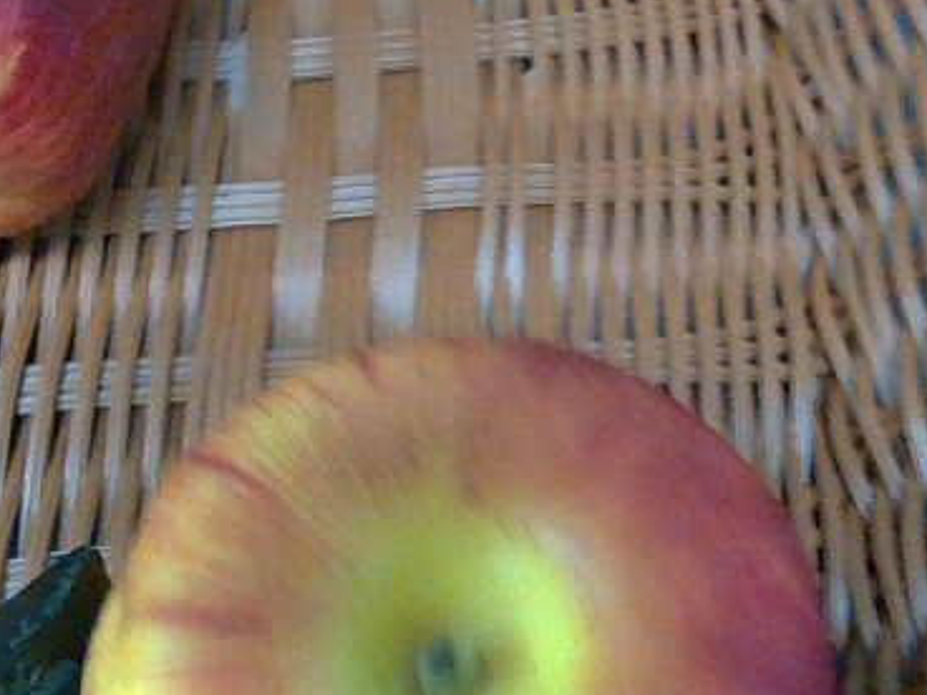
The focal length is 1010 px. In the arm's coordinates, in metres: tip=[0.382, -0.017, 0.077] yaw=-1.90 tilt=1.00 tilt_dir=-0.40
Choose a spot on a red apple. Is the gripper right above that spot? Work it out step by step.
Red apple: pixel (459, 668)
Spot straight below the gripper: (520, 564)
Offset right in the image: about -0.009 m
Offset up in the image: about -0.014 m
Image right, in the arm's axes = (cos(yaw), sin(yaw)) = (cos(-1.90), sin(-1.90)) = (-0.323, -0.946)
Image up, in the arm's axes = (-sin(yaw), cos(yaw)) = (0.946, -0.323)
Move = offset right * image right + offset up * image up = -0.009 * (-0.323, -0.946) + (-0.014) * (0.946, -0.323) = (-0.010, 0.013) m
Goal = tip + move = (0.382, -0.017) + (-0.010, 0.013) = (0.372, -0.004) m
Distance to move = sqrt((-0.010)^2 + 0.013^2) = 0.016 m
Lined up (within 0.02 m)? 0.016 < 0.02, so yes
